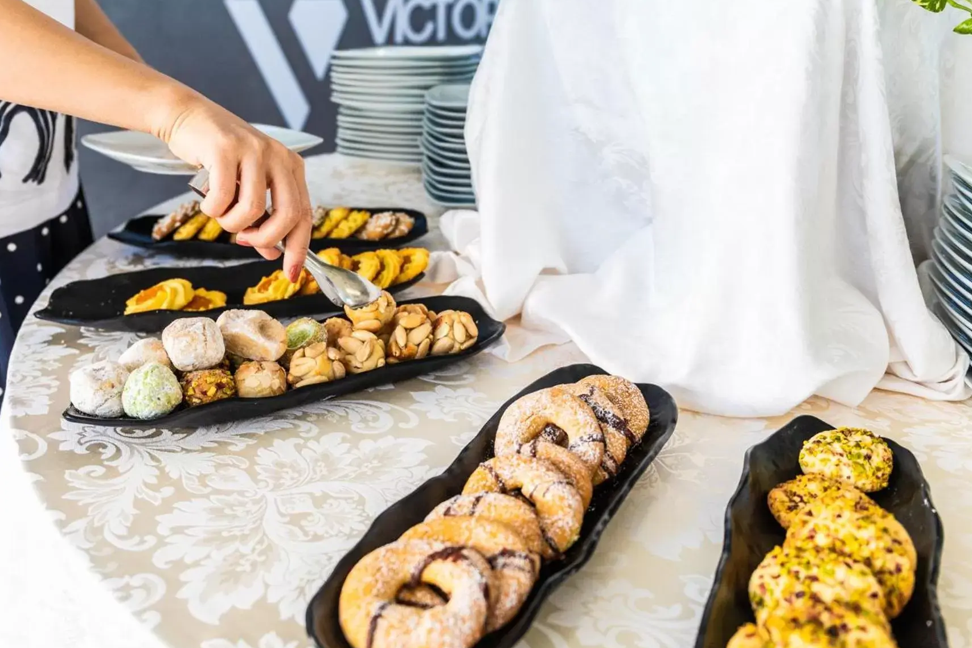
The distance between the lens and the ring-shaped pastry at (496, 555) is 79.0cm.
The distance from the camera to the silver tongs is 115.3cm.
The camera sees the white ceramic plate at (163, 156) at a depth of 132.0cm.
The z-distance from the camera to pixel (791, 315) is 106.4cm.
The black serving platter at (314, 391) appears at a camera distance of 104.0cm.
